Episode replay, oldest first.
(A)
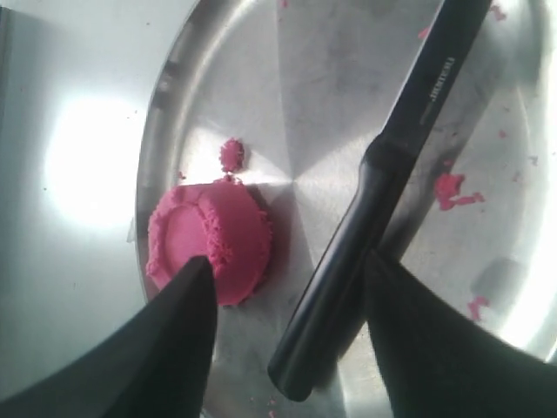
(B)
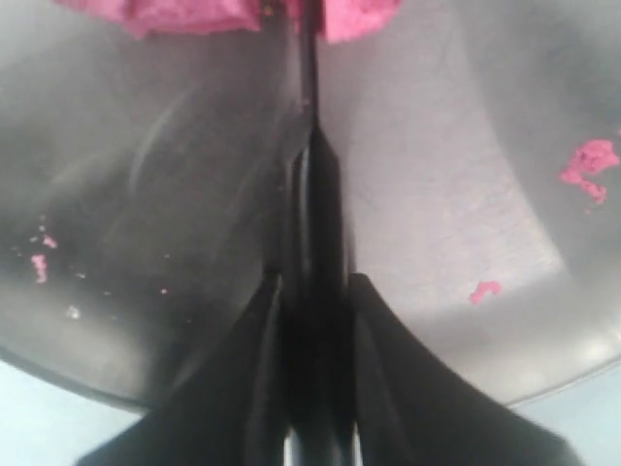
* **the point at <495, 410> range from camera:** 69 mm
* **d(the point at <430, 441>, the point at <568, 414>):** 133 mm
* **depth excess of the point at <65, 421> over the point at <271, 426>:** 31 mm
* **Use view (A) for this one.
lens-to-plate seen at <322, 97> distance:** 220 mm
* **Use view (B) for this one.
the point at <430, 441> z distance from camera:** 61 mm
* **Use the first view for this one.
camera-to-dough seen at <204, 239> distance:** 215 mm
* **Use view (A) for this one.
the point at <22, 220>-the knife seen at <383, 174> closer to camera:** the knife seen at <383, 174>
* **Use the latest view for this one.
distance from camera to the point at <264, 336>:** 99 mm
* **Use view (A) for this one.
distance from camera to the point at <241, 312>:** 238 mm
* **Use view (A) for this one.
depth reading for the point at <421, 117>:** 165 mm
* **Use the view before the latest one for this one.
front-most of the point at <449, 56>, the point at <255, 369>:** the point at <449, 56>
